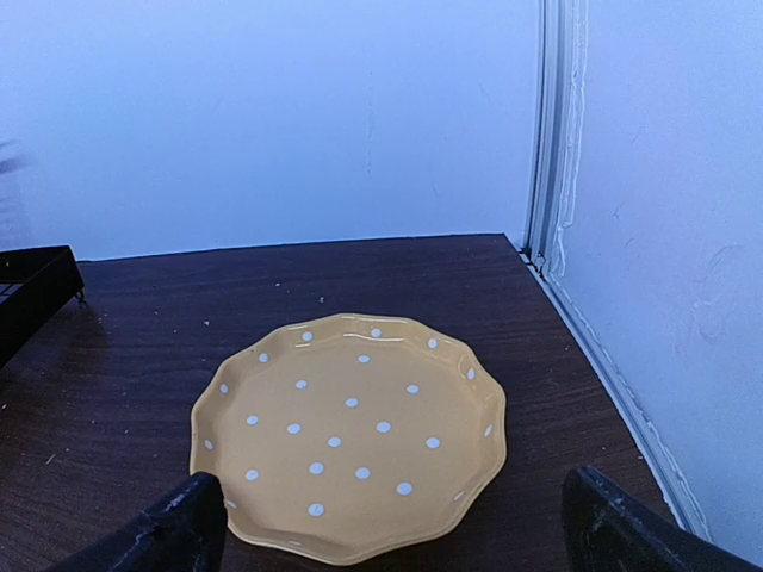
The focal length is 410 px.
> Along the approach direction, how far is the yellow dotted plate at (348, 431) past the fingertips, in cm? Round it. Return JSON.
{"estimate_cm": 12}
